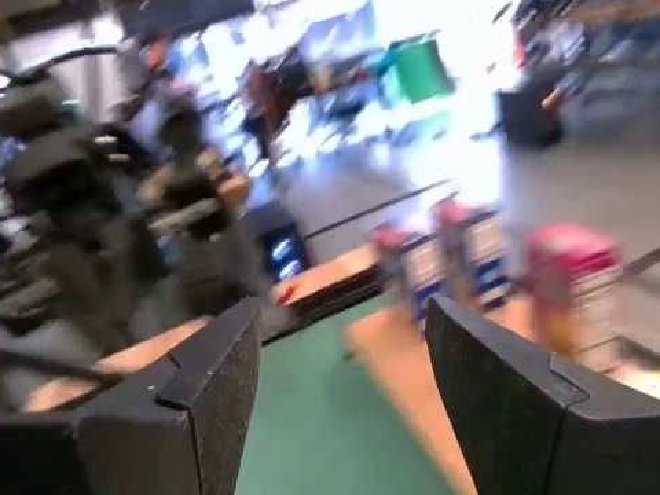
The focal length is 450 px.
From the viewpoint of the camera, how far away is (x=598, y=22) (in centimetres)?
290.8

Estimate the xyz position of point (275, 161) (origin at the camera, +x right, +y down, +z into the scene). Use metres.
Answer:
(-0.456, -0.721, 3.730)

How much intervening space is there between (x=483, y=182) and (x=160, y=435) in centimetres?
323.8

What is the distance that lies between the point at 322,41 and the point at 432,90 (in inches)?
41.79

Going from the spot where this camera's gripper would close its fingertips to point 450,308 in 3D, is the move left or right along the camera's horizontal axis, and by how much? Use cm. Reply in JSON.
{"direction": "right", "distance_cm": 2.0}

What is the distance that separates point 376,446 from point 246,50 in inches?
135.99

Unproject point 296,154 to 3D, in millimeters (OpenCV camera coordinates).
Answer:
(-292, -801, 3841)

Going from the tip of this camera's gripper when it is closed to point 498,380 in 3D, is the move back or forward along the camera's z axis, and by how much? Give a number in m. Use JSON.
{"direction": "back", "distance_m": 0.032}

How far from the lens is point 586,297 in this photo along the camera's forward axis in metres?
0.37

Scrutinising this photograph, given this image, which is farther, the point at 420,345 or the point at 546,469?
the point at 420,345

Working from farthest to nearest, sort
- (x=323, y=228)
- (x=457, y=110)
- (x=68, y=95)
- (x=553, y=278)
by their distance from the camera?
(x=457, y=110), (x=323, y=228), (x=553, y=278), (x=68, y=95)

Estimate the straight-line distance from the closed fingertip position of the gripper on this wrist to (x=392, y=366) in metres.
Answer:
0.40

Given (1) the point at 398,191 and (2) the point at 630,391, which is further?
(1) the point at 398,191

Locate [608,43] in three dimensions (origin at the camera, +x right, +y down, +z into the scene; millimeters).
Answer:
(1886, -1384, 3056)

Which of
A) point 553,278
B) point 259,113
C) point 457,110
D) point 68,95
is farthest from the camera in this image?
point 457,110

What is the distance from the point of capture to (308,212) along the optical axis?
10.940 feet

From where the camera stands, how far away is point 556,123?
323.1 centimetres

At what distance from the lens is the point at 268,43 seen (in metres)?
3.41

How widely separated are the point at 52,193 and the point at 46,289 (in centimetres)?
6.9

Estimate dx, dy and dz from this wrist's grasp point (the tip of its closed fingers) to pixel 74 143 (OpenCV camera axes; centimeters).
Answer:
(-17.8, -8.7, 18.2)

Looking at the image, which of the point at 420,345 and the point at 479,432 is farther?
the point at 420,345

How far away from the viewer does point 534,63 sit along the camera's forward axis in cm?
353.5

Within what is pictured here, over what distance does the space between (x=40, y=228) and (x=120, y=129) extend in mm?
130

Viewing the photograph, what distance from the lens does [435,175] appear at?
129.74 inches

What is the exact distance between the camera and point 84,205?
1.007 feet

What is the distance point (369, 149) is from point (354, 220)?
1.42 metres

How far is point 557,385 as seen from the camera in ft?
0.22
